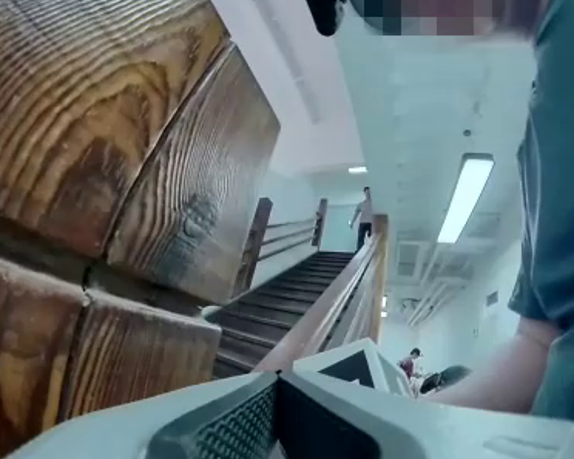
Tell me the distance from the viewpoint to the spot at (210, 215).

12.6 cm

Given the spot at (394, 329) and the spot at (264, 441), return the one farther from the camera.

the spot at (394, 329)

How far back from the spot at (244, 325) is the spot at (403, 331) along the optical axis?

187.7 cm

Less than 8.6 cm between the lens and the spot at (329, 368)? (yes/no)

no

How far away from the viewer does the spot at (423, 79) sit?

115.0 cm

